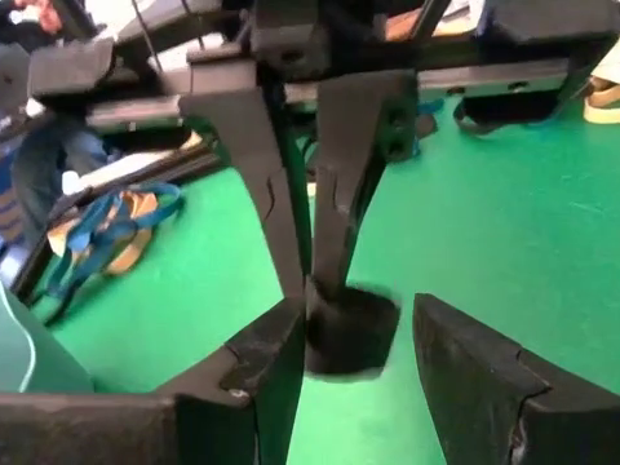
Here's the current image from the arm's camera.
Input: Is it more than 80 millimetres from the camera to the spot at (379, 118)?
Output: yes
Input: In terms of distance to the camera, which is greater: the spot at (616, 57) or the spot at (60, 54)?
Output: spot at (616, 57)
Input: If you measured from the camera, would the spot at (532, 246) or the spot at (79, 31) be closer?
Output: spot at (532, 246)
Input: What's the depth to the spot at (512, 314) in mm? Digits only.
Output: 263
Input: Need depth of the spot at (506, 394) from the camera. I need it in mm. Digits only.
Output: 61
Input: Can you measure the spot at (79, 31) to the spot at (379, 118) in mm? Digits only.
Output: 985
